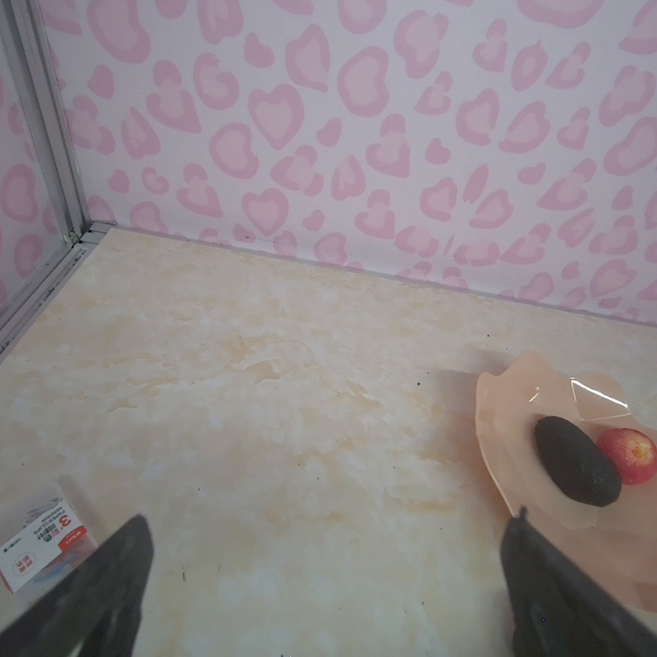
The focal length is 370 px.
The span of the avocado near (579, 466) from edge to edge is 5.5 centimetres.
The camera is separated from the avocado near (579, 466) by 37.0 centimetres.
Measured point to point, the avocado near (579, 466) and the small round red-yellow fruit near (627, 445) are 5.6 centimetres apart.
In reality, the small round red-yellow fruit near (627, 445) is 4.1 centimetres wide.
